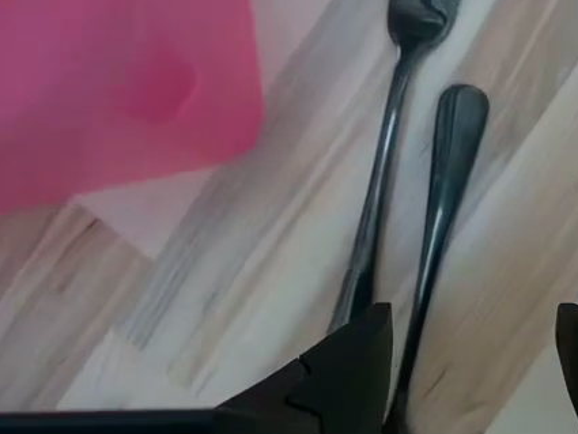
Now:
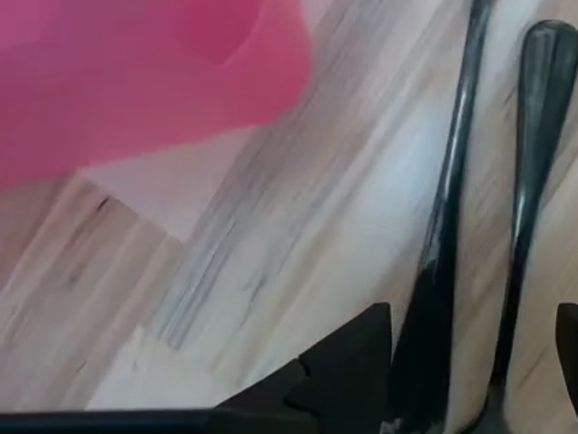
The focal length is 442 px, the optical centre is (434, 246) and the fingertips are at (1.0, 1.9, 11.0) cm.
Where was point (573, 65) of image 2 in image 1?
[481, 120]
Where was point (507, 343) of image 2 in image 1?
[411, 360]
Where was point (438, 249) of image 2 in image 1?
[358, 275]
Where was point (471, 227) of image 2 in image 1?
[388, 257]
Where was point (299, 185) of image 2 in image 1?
[250, 215]
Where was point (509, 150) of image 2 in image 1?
[423, 190]
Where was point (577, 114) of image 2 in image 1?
[484, 162]
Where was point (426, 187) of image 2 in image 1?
[352, 220]
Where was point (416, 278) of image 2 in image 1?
[338, 299]
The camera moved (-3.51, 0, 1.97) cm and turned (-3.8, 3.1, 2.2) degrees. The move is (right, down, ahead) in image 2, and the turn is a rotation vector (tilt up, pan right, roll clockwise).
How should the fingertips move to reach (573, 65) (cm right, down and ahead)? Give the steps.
Same point in image 1: (481, 120)
Lens distortion: small
Corrected for the turn = (481, 120) rotated by (3.8, -3.1, -2.2) degrees = (452, 87)
Parallax in x = 452 − 573 = -121 px
Pixels from centre = 452 − 434 = 18 px
Depth = (focal length × move right − pixels from centre × move ahead) / parallax = (442 × (-3.51) − 18 × 1.97) / (-121) = (-1551.42 − 35.46) / (-121) = -1586.88 / (-121) = 13.1 cm
Right of the camera = (x − centre x) × depth / focal length = (573 − 434) × 13.1 / 442 = 4.1 cm
Down from the camera = (y − centre y) × depth / focal length = (65 − 246) × 13.1 / 442 = -5.4 cm
Offset = (right, down, depth) − fingertips = (4.1, -5.4, 13.1) − (1.0, 1.9, 11.0) = (3.1, -7.3, 2.1) cm
Between the fingers? no
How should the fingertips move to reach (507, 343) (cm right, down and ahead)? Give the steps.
Same point in image 1: (411, 360)
Lens distortion: small
Corrected for the turn = (411, 360) rotated by (3.8, -3.1, -2.2) degrees = (391, 331)
Parallax in x = 391 − 507 = -116 px
Pixels from centre = 391 − 434 = -43 px
Depth = (focal length × move right − pixels from centre × move ahead) / parallax = (442 × (-3.51) − (-43) × 1.97) / (-116) = (-1551.42 − (-84.71)) / (-116) = -1466.71 / (-116) = 12.6 cm
Right of the camera = (x − centre x) × depth / focal length = (507 − 434) × 12.6 / 442 = 2.1 cm
Down from the camera = (y − centre y) × depth / focal length = (343 − 246) × 12.6 / 442 = 2.8 cm
Offset = (right, down, depth) − fingertips = (2.1, 2.8, 12.6) − (1.0, 1.9, 11.0) = (1.1, 0.9, 1.6) cm
Between the fingers? maybe
